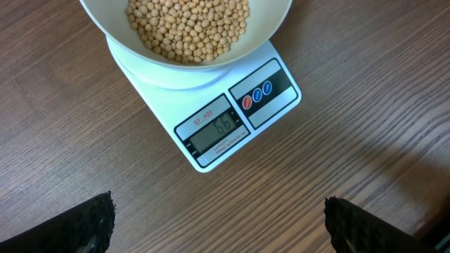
- What's the left/right, up/down, in/out move that gets the jaws onto the white bowl at (105, 10) in centimetres? Positive means right and up and forward.
= (-9.5, 7.6, 13.2)
- How close are the fingertips to the small white scale at (235, 98), distance-wise in centimetres?
= 17.0
- fingertips to the display at (222, 125), forward component along the approach axis only in centimetres?
= 15.6
- Follow the gripper's pointing line: does it get within 2 cm of the display at (222, 125)? Write 1 for yes and 0 for no.
= 0
